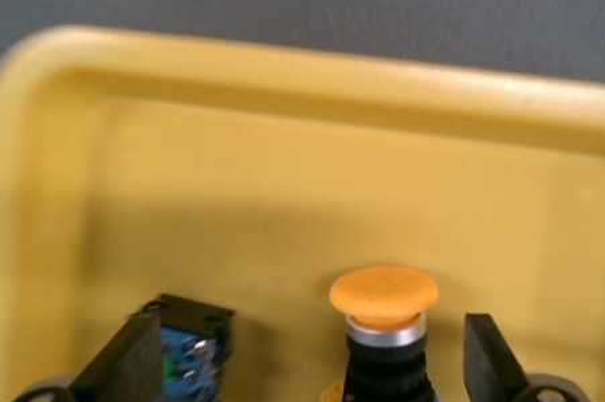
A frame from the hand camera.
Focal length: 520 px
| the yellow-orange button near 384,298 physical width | 3.8 centimeters |
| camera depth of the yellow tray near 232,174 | 21.0 centimeters |
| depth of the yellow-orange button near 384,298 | 18.0 centimeters |
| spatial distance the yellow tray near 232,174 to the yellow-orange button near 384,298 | 7.7 centimeters |
